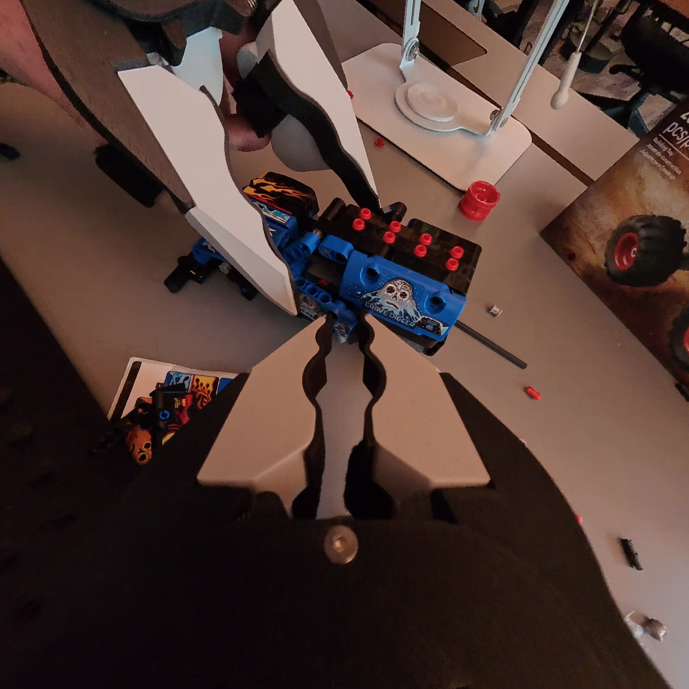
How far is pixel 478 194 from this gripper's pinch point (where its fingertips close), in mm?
219

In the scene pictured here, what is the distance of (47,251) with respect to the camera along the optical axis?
7.63 inches

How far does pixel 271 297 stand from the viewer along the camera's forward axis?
5.52 inches

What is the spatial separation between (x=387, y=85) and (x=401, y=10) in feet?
0.674

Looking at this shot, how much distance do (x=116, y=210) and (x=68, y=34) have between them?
161 mm

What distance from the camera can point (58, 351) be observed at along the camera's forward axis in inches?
6.58

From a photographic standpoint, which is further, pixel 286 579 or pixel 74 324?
pixel 74 324

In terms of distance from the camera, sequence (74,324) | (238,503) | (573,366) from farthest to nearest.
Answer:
1. (573,366)
2. (74,324)
3. (238,503)

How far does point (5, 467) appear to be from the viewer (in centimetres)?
13.2

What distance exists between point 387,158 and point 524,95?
0.872ft

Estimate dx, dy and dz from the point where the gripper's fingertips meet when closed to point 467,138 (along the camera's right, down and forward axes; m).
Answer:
(0.138, -0.216, 0.172)

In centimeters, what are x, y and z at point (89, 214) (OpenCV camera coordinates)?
(-18.5, -9.4, 21.0)

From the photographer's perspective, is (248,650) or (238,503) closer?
(248,650)

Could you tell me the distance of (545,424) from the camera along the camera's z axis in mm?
213

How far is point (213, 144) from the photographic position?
0.108 m

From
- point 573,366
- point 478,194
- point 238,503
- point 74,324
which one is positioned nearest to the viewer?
point 238,503

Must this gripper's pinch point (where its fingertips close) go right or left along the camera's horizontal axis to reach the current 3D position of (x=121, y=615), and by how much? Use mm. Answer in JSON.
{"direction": "left", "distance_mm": 33}

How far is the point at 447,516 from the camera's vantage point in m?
0.060

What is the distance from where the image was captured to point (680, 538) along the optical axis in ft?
0.650

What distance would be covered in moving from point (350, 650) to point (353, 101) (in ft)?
1.344

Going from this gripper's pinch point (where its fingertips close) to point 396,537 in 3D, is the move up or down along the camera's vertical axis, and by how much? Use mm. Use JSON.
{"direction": "down", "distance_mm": 48}

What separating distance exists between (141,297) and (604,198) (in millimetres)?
362

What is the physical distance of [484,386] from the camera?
21.6 centimetres

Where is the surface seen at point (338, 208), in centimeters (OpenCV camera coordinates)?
(-0.3, -6.9, 14.6)

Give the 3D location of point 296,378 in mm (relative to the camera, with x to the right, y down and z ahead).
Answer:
(-15, 11, 91)

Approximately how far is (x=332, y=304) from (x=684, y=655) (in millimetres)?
293

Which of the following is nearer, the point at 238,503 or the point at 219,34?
the point at 238,503
